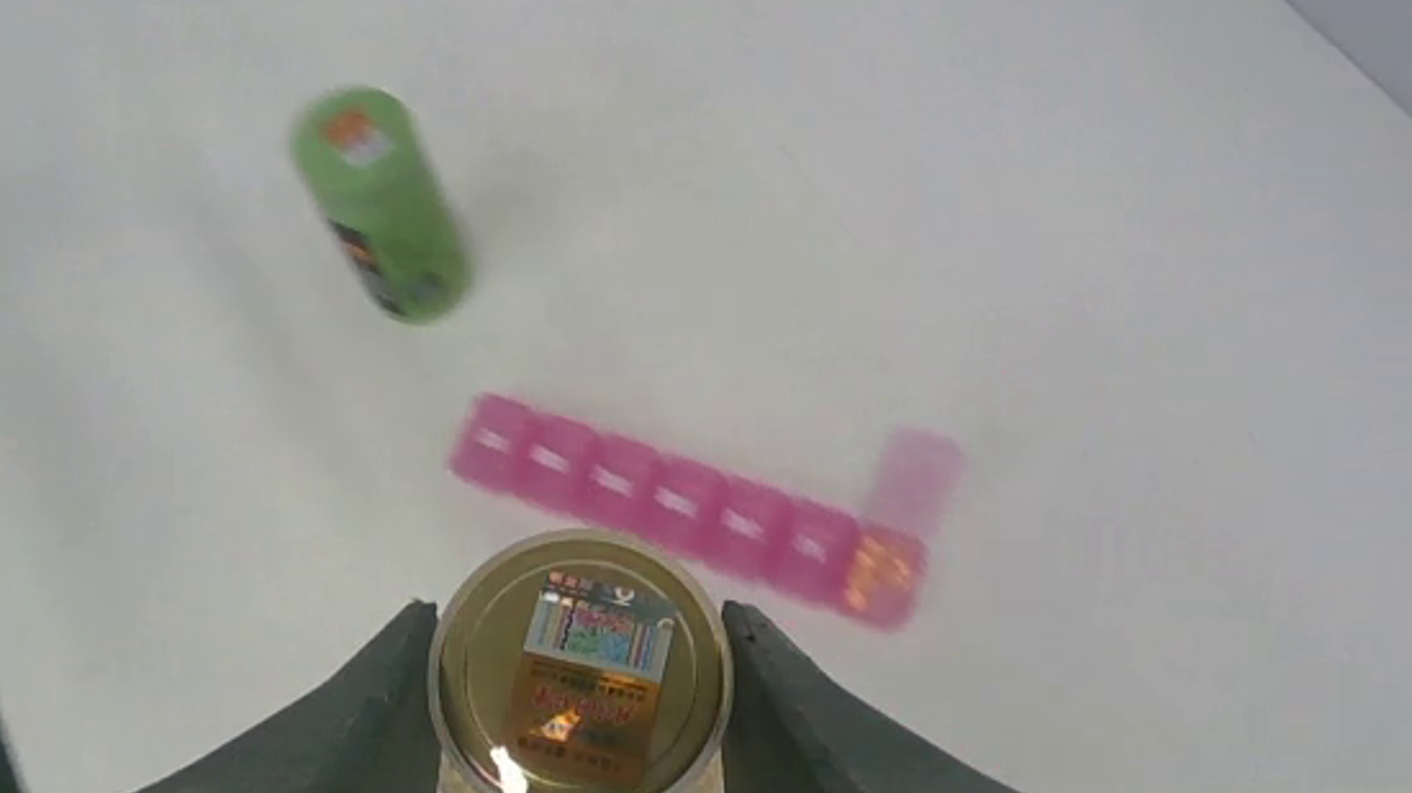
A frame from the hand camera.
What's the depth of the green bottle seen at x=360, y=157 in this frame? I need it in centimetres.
38.1 cm, roughly.
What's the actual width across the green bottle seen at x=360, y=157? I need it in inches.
Maybe 1.8 in.
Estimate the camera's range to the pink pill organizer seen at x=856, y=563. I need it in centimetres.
About 40.0 cm from the camera.
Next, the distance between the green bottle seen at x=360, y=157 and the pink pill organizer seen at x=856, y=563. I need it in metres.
Around 0.249 m, point to point.
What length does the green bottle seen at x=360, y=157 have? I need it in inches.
Maybe 4.3 in.
